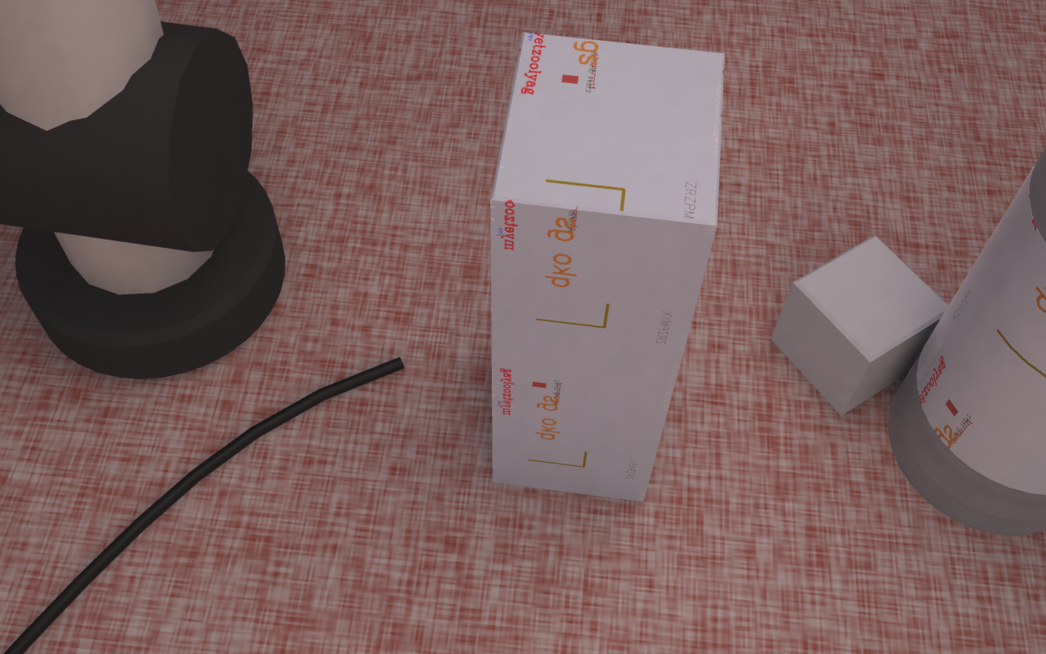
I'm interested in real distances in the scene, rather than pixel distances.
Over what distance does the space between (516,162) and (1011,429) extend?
8.53 inches

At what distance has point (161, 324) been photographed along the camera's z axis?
1.532 feet

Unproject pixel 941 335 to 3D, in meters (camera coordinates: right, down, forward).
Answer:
(0.164, 0.003, 0.428)

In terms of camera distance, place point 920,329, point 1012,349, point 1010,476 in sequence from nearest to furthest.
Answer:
1. point 1012,349
2. point 1010,476
3. point 920,329

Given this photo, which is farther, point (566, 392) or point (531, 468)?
point (531, 468)

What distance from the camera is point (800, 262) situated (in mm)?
536

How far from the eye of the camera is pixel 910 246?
1.781 feet

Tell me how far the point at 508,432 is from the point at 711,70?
16.2 centimetres

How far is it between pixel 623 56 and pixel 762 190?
0.775 feet

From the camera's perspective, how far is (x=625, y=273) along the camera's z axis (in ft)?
1.090

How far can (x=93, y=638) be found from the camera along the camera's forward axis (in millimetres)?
428

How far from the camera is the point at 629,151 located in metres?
0.322

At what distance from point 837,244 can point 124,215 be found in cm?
33.3

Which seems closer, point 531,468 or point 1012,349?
point 1012,349

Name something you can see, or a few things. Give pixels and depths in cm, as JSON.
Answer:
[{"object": "box", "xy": [597, 256], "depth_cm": 32.7}]

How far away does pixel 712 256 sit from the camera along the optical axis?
537mm

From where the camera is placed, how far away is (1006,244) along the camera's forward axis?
0.373 meters

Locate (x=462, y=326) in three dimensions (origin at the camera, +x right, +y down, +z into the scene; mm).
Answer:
(-28, 0, 511)
